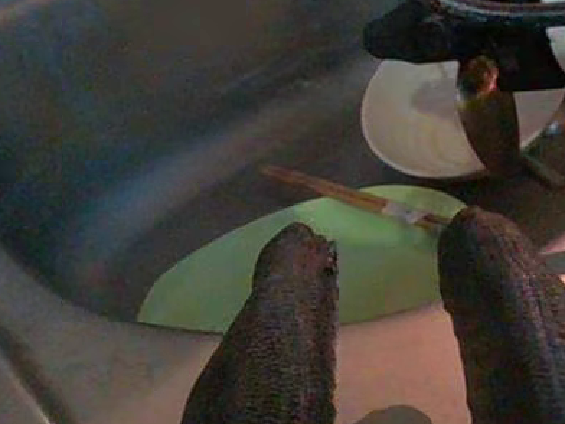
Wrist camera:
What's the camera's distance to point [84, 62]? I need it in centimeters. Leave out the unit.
40.1
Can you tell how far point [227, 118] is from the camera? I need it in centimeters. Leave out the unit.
49.2
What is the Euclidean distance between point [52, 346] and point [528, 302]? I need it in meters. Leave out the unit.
0.115
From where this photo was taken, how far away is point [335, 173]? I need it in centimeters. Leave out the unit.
45.7
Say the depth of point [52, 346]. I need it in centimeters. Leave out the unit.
14.4
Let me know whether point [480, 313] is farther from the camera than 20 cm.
nope
